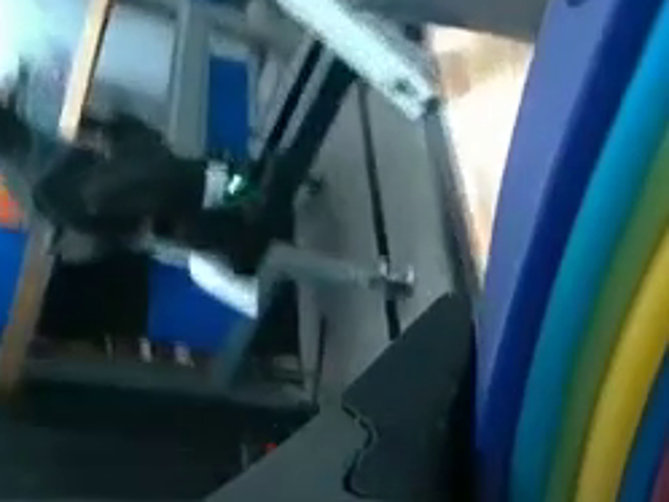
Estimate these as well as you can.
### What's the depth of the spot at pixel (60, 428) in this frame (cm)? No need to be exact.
Measured from the camera, the spot at pixel (60, 428) is 256 cm away.

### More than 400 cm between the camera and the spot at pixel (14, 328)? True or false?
false

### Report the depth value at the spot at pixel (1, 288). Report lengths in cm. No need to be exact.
The distance between the lens and the spot at pixel (1, 288) is 256 cm.

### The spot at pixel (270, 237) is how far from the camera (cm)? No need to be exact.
In this image, the depth of the spot at pixel (270, 237) is roughly 65 cm.

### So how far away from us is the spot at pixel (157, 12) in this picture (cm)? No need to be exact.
Seen from the camera, the spot at pixel (157, 12) lies at a depth of 360 cm.

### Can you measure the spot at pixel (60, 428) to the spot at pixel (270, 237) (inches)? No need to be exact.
The spot at pixel (270, 237) lies at a distance from the spot at pixel (60, 428) of about 82 in.

